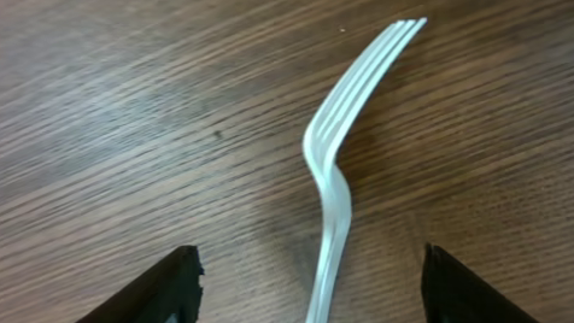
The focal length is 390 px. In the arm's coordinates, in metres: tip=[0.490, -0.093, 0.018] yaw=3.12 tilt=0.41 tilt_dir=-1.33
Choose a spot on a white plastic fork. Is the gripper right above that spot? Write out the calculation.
White plastic fork: pixel (332, 121)
Going straight down, the gripper lands at: (319, 229)
Error right in the image ≈ 0.003 m
Error up in the image ≈ 0.034 m
Image right, in the arm's axes = (cos(yaw), sin(yaw)) = (cos(3.12), sin(3.12)) = (-1.000, 0.022)
Image up, in the arm's axes = (-sin(yaw), cos(yaw)) = (-0.022, -1.000)
Move = error right * image right + error up * image up = 0.003 * (-1.000, 0.022) + 0.034 * (-0.022, -1.000) = (-0.004, -0.034) m
New position = tip + move = (0.490, -0.093) + (-0.004, -0.034) = (0.486, -0.127) m
Length of the move = sqrt((-0.004)^2 + (-0.034)^2) = 0.034 m
Lined up (within 0.02 m)? 0.034 >= 0.02, so no
